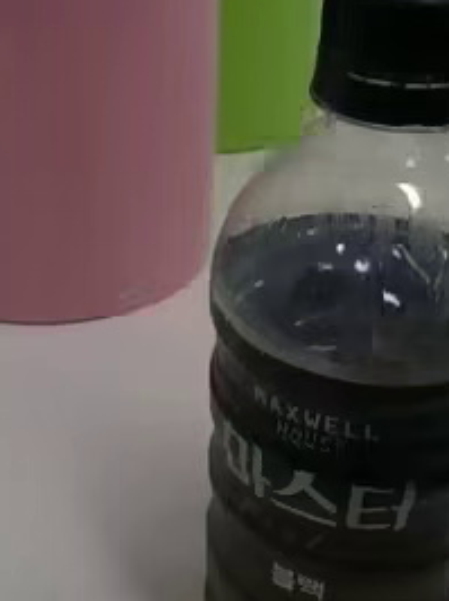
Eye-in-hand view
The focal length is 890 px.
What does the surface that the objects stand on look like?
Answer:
It is a plain, smooth, pale surface.
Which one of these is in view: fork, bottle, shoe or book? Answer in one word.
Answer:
Bottle
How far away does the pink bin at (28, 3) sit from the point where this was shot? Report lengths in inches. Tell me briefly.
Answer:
12.4 in or so.
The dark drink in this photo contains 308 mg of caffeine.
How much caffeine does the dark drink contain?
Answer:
The dark drink contains 308 mg of caffeine.
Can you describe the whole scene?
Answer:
A clear plastic bottle of dark drink with a black cap stands at the right, with Maxwell House and Korean lettering on it. A rounded pink object is at the upper left, and part of a green object shows behind. They are on a plain pale surface.
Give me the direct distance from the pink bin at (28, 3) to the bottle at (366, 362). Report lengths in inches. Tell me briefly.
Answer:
Just about 8.4 in.
